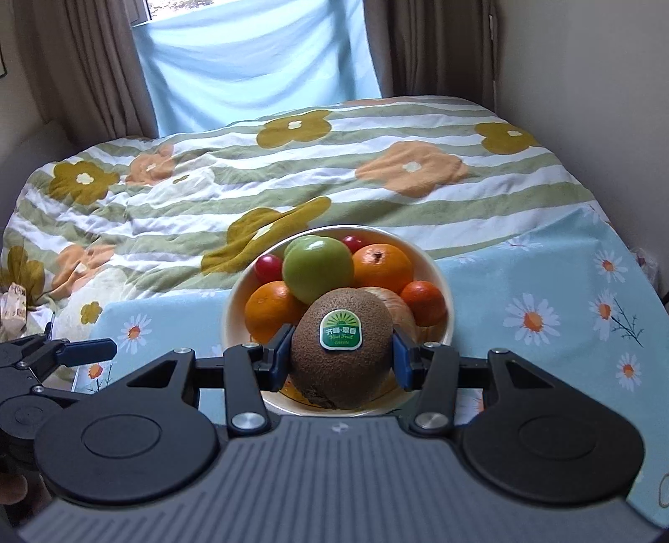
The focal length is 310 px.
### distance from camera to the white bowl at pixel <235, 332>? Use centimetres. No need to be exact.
Somewhere near 26 cm.

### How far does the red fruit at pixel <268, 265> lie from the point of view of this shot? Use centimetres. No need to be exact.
29 cm, roughly.

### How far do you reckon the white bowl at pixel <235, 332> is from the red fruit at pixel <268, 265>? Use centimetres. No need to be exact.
It comes to 7 cm.

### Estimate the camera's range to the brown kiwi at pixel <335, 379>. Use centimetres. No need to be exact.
Looks like 11 cm.

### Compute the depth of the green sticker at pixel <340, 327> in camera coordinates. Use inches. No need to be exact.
Roughly 5 in.

